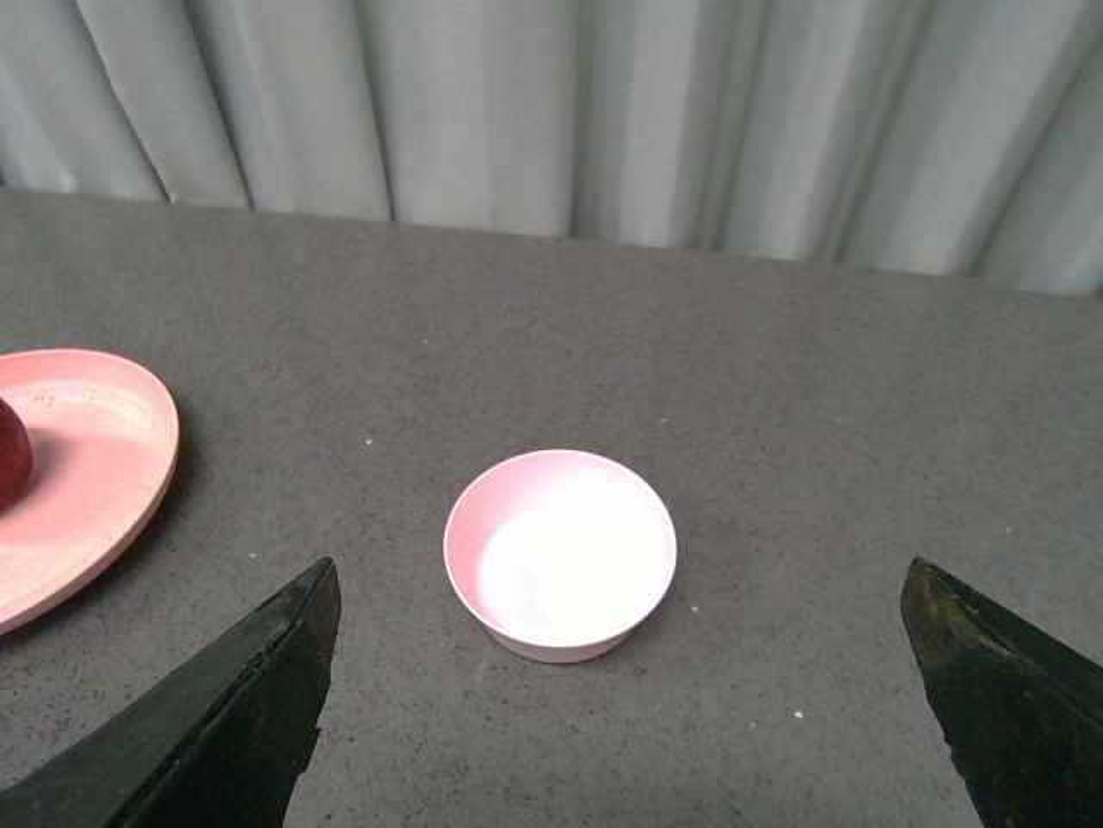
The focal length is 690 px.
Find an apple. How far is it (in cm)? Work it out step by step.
Pixel: (12, 432)
Endpoints: (16, 413), (16, 499)
Size in pixels = 499 - 413 = 86 px
Real size: about 5.2 cm
Depth = focal length * real size / size in pixels = 690 * 5.2 / 86 = 41.7 cm
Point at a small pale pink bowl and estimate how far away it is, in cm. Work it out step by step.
Pixel: (560, 551)
Endpoints: (483, 473), (634, 625)
Size in pixels = sqrt((634 - 483)^2 + (625 - 473)^2) = 214 px
Real size: about 11.7 cm
Depth = focal length * real size / size in pixels = 690 * 11.7 / 214 = 37.7 cm
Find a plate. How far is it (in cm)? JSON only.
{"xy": [97, 414], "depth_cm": 46.9}
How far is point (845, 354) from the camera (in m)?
0.541
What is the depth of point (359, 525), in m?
0.418
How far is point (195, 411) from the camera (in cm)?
48.5
